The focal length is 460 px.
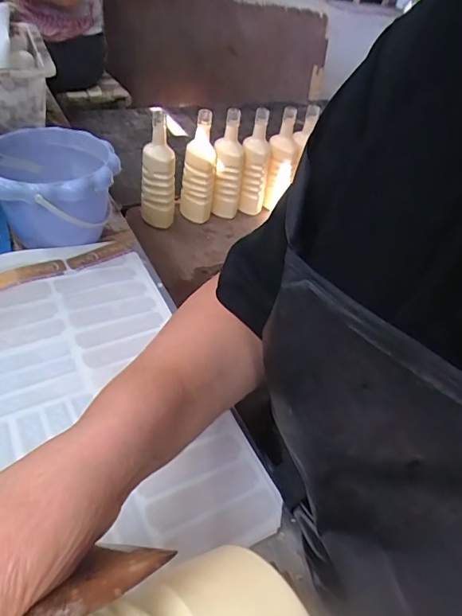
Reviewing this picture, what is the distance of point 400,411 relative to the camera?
22.4 cm

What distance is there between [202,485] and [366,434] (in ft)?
0.61

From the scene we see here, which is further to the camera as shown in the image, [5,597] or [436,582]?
[436,582]

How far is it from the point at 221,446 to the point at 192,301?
139 mm

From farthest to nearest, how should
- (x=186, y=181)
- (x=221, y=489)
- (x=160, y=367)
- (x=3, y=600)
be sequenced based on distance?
(x=186, y=181)
(x=221, y=489)
(x=160, y=367)
(x=3, y=600)

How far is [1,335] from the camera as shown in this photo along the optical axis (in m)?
0.48

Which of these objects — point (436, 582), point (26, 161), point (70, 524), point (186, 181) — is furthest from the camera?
point (186, 181)

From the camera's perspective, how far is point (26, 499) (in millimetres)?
194

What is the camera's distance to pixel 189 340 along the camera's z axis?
311 millimetres

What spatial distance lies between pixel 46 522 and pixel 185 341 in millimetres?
144

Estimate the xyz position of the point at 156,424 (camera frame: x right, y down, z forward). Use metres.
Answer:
(-0.040, 0.063, 0.249)

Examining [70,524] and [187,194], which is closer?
[70,524]

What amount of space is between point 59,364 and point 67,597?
285mm

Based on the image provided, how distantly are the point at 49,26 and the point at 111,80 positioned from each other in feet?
1.20

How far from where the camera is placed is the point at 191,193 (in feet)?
3.80

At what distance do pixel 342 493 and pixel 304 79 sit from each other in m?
2.73

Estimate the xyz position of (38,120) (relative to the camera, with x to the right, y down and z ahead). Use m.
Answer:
(-0.318, -0.310, 0.757)

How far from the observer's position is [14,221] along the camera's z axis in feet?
1.81

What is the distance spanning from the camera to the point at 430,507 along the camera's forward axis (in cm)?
22.5

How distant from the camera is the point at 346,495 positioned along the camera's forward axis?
0.855 feet

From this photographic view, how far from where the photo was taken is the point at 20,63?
902 mm

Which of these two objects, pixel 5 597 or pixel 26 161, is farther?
pixel 26 161

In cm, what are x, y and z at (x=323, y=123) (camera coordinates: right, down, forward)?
(5.8, -11.5, 28.7)
